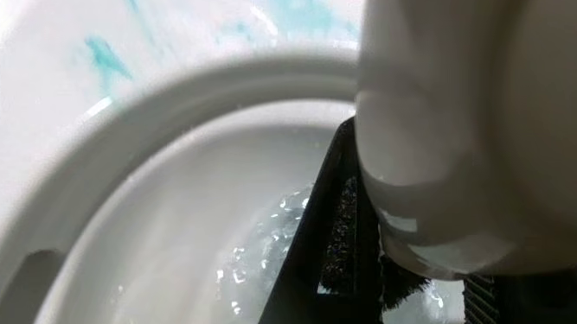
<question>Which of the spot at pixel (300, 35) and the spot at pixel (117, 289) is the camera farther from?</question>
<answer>spot at pixel (117, 289)</answer>
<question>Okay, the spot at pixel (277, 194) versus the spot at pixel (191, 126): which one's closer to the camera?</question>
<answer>spot at pixel (191, 126)</answer>
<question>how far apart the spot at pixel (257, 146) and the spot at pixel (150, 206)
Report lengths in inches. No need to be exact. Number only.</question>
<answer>3</answer>
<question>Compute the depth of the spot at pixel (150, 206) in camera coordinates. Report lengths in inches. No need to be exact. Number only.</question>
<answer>13</answer>
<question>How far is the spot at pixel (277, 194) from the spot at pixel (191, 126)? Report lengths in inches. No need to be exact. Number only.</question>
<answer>4</answer>
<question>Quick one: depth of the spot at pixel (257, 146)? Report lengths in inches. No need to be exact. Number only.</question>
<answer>13</answer>
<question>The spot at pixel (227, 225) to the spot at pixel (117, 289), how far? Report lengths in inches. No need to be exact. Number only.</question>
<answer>3</answer>
